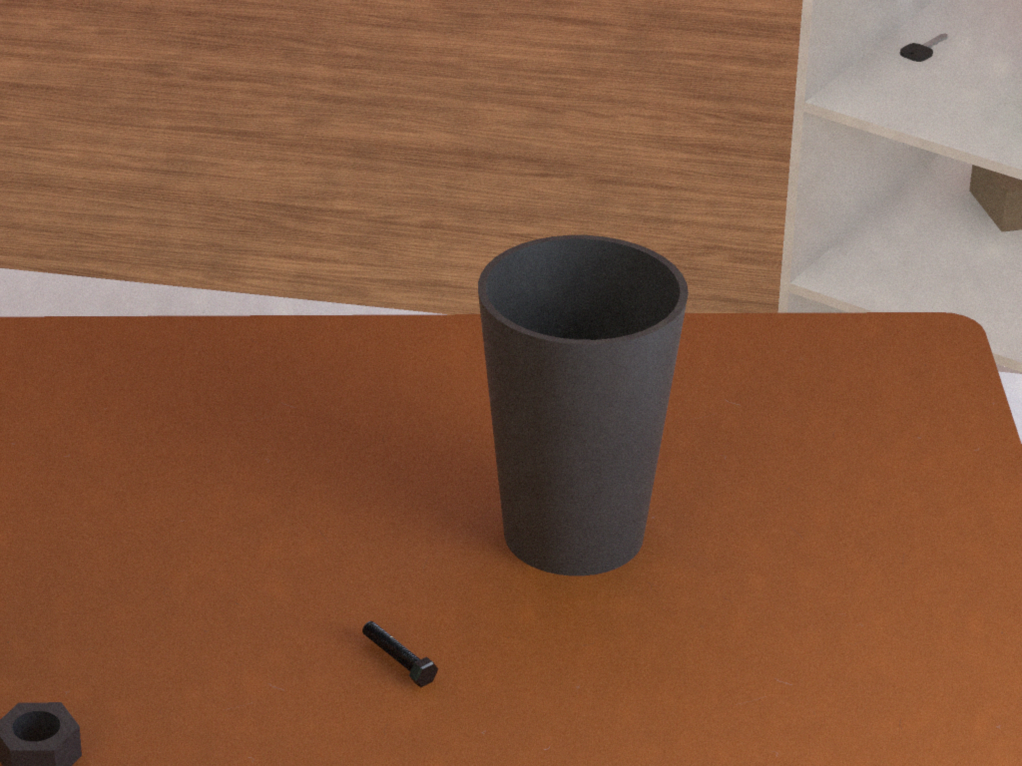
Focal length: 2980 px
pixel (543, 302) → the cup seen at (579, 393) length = 6.7 centimeters
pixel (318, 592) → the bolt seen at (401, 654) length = 5.6 centimeters
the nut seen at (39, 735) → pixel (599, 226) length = 173.3 centimeters
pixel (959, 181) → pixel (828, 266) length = 18.7 centimeters
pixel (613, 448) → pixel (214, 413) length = 20.2 centimeters
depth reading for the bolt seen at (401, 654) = 107.0 centimeters
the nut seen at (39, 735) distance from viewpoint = 103.5 centimeters
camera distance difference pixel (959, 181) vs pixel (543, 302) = 134.8 centimeters
